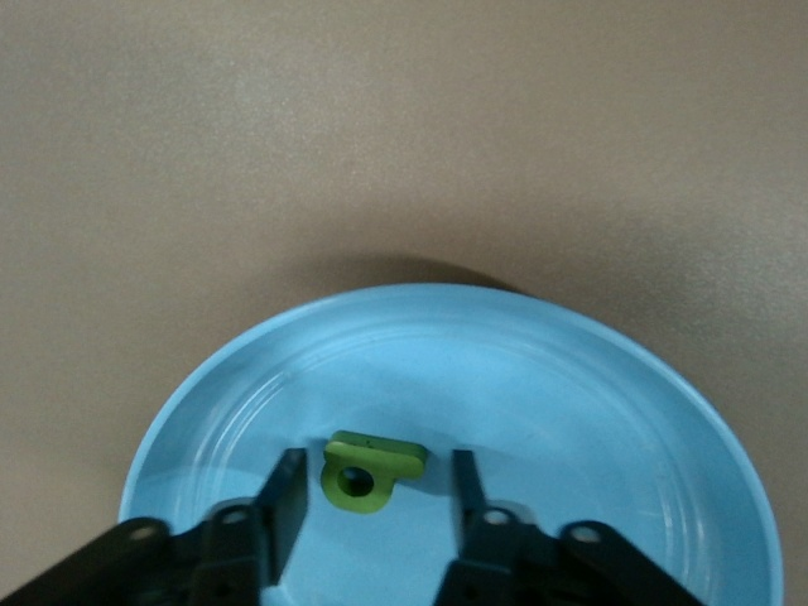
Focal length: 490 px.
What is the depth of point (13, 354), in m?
0.17
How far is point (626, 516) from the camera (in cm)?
16.0
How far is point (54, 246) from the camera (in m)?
0.16
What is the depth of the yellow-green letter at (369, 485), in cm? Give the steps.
True size ≈ 2.5 cm
Opposite edges: (365, 515), (378, 439)
Size in the image = √((378 − 365)² + (515 − 439)²) = 77 px
Depth = focal length × true size / size in the image = 490 × 2.5 / 77 = 15.9 cm
